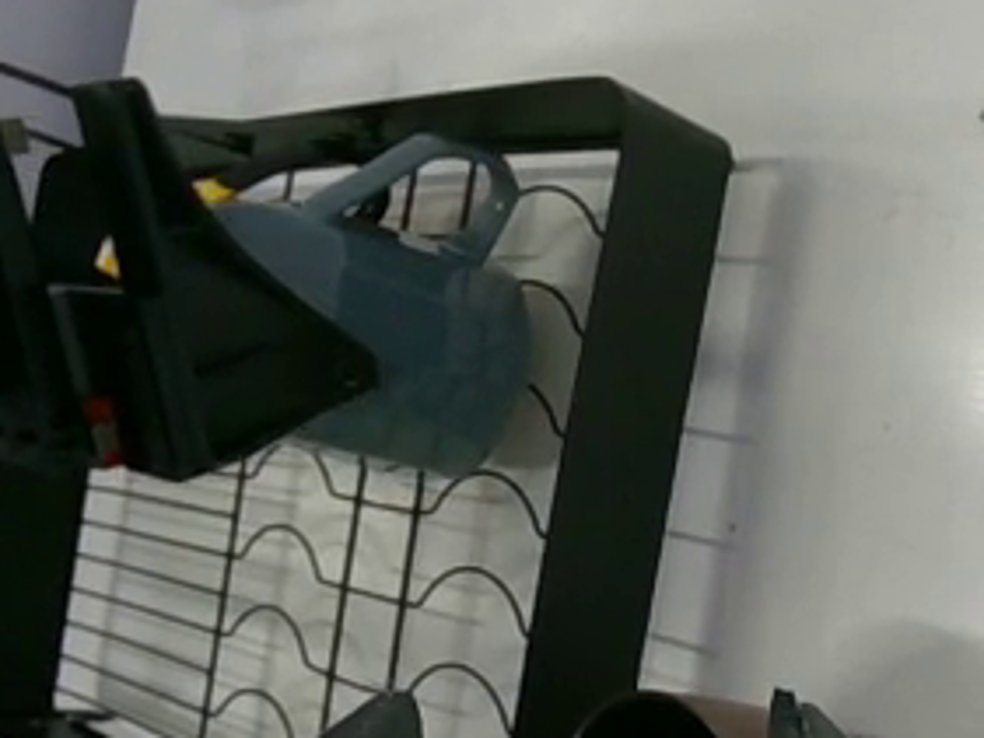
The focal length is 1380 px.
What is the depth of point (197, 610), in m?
0.646
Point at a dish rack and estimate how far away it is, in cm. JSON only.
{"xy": [169, 634], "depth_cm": 66.3}
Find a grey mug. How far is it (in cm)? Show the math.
Pixel: (442, 320)
Edge pixels: (358, 172), (466, 471)
Apparent size = sqrt((466 - 358)^2 + (471 - 172)^2) = 318 px
Actual size ≈ 11.0 cm
Distance from the camera = focal length * actual size / apparent size = 1380 * 11.0 / 318 = 47.7 cm
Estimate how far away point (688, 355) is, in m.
0.437
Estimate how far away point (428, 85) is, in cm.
58.5
